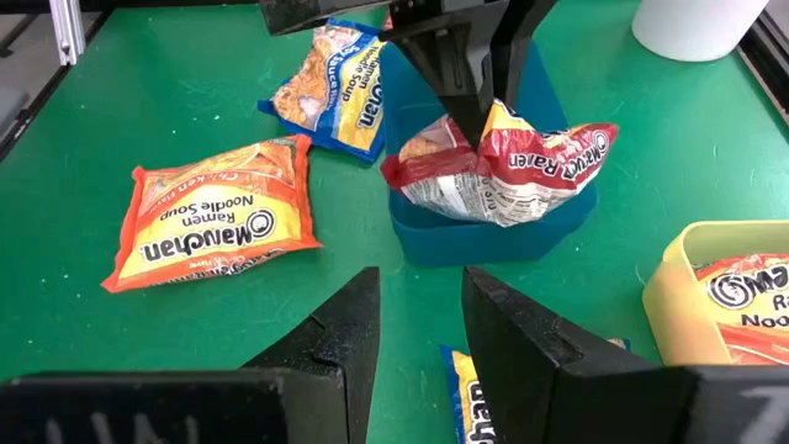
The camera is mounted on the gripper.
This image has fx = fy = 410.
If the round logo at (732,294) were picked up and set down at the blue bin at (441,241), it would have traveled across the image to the left.
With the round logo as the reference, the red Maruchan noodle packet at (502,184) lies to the left in the picture.
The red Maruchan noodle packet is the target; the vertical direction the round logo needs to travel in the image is up.
